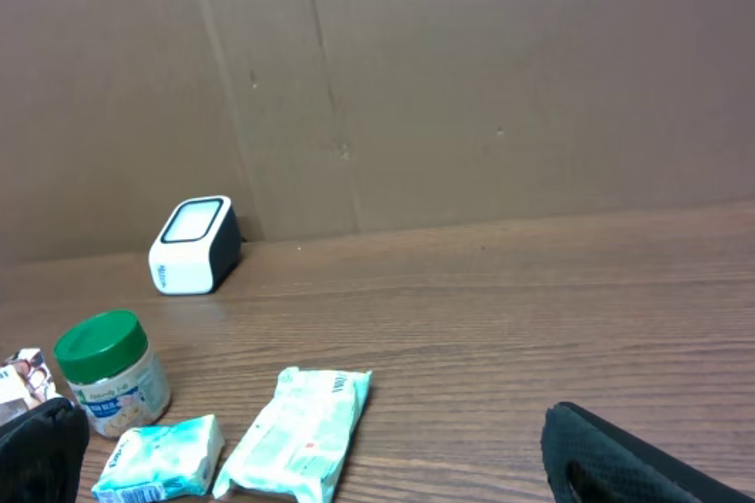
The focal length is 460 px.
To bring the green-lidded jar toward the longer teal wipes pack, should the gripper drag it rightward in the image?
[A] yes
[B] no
[A]

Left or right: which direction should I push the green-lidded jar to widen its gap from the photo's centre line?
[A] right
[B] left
[B]

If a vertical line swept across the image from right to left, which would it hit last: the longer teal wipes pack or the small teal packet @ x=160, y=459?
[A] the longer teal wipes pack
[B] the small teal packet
[B]

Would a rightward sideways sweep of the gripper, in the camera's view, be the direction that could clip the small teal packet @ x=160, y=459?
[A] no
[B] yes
[A]

